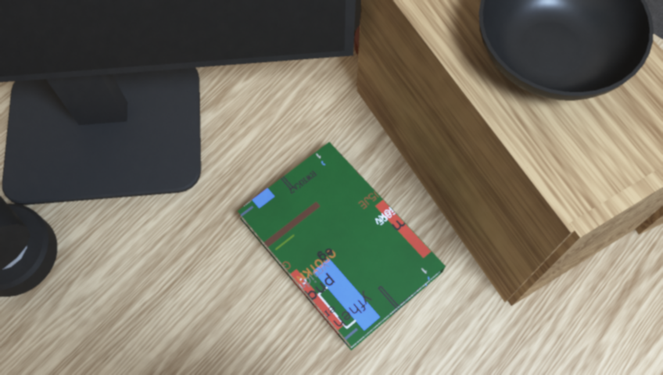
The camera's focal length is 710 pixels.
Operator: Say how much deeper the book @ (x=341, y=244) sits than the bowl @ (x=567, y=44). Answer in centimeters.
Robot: 14.9
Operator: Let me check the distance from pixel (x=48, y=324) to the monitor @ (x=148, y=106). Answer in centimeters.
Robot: 26.4
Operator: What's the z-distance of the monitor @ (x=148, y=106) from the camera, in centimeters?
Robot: 82.6
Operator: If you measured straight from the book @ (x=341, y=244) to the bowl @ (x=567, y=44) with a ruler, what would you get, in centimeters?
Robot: 29.9
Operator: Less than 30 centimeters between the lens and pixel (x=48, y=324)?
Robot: No.
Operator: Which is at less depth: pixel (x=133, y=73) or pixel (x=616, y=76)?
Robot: pixel (x=616, y=76)
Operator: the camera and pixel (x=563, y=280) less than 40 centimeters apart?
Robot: No.
